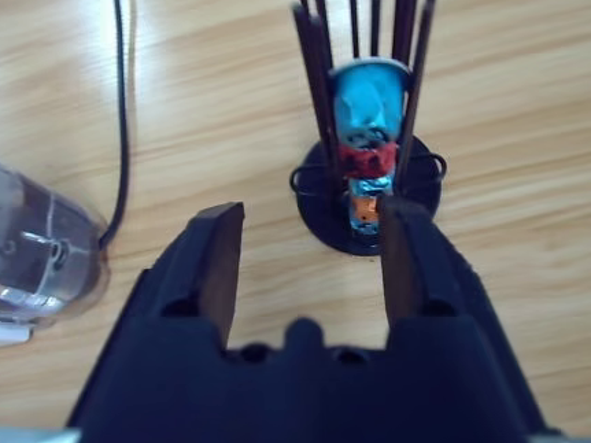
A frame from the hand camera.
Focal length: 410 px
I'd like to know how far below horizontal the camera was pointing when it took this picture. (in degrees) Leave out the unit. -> 70
